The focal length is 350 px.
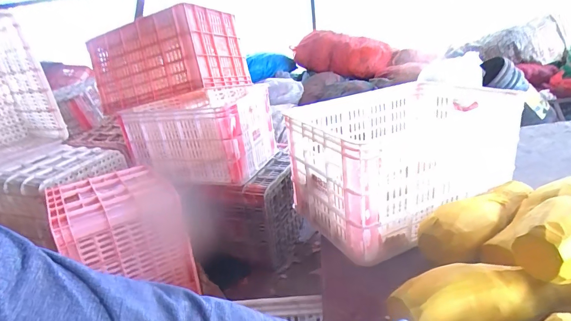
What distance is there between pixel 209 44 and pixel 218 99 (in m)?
0.195

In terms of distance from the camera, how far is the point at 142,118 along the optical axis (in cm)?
127.1

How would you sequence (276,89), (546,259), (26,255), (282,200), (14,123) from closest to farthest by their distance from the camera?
1. (26,255)
2. (546,259)
3. (282,200)
4. (14,123)
5. (276,89)

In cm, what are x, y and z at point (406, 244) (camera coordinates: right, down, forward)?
(27.6, 19.3, 80.2)

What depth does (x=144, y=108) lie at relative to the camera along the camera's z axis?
127.2cm

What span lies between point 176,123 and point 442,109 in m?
0.876

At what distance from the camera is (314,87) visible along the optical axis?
90.86 inches

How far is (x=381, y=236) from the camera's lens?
748mm

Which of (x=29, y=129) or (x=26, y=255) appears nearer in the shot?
(x=26, y=255)

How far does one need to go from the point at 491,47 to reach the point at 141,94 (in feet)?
7.599

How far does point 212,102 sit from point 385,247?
31.25 inches

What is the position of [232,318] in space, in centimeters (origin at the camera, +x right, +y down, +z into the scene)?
(-4.5, 13.5, 29.8)

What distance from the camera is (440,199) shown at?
0.795m

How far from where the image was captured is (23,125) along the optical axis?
58.95 inches

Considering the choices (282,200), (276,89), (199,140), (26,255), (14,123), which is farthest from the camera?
(276,89)

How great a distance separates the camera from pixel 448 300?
1.656 feet

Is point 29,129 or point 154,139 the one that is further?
point 29,129

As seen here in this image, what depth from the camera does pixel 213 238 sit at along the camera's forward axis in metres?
1.352

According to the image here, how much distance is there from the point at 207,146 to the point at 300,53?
1.462 meters

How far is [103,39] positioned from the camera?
1248 millimetres

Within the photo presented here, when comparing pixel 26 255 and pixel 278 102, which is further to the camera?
pixel 278 102

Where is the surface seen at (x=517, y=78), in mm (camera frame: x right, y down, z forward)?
(1207, -428, 1822)

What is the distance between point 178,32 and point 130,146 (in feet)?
1.571
